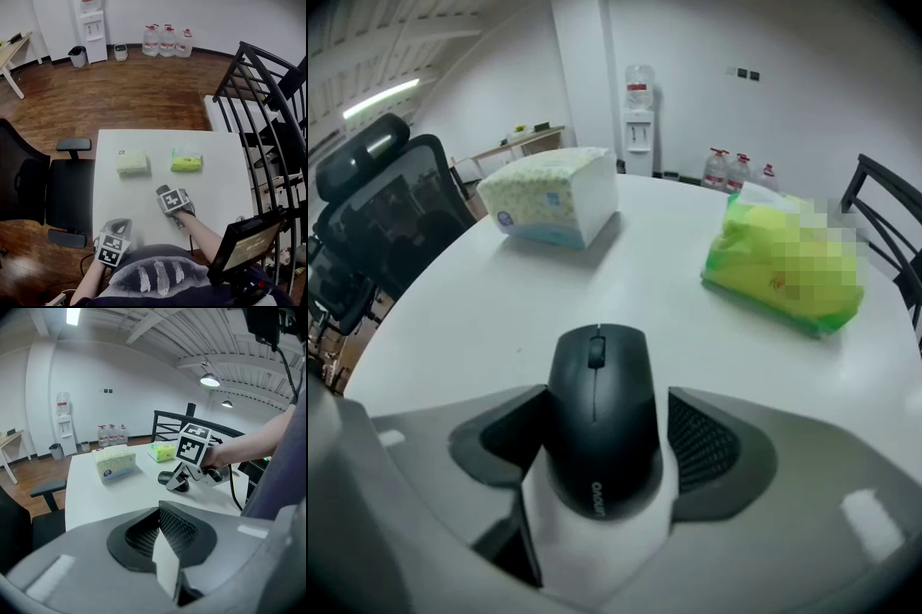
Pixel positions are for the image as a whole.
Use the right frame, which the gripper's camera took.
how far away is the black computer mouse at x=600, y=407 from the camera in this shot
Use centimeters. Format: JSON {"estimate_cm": 8.6}
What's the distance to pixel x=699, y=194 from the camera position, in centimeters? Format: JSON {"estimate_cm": 23.8}
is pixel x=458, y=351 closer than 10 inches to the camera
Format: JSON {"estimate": true}
